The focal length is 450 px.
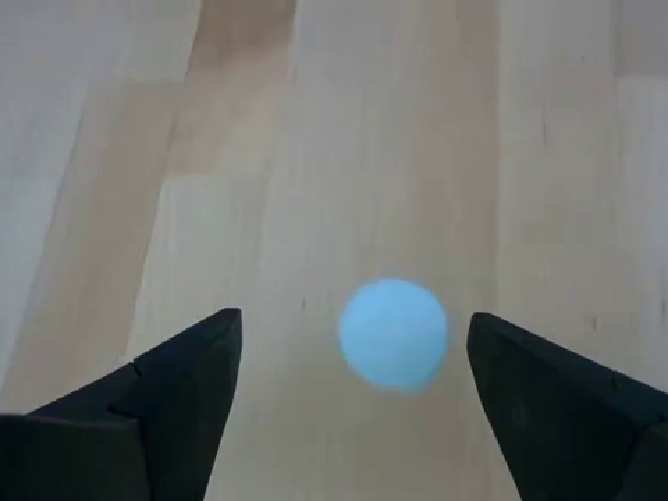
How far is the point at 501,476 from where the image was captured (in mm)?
154

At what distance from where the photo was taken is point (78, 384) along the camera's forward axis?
0.17 m

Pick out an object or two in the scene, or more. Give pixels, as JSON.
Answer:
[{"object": "small white-capped bottle", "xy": [393, 333]}]

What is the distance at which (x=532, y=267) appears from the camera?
173 mm

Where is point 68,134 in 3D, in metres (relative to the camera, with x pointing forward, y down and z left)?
(0.206, -0.055, 0.125)

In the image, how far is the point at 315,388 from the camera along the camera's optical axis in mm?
166

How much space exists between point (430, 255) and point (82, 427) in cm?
14.7

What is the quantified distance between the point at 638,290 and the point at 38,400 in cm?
23.3

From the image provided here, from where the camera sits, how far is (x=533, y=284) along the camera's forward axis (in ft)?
0.56

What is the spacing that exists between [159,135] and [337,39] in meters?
0.09

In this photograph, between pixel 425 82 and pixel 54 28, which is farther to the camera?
pixel 54 28

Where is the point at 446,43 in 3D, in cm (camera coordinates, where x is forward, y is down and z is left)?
(20.3, -9.2, -5.0)

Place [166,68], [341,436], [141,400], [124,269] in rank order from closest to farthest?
[141,400] < [341,436] < [124,269] < [166,68]

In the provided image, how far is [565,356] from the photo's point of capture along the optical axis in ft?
0.26

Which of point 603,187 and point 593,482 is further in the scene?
point 603,187

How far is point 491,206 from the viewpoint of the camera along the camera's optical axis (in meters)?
0.18

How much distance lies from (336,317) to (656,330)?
11.5 centimetres

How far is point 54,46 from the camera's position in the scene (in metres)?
0.22
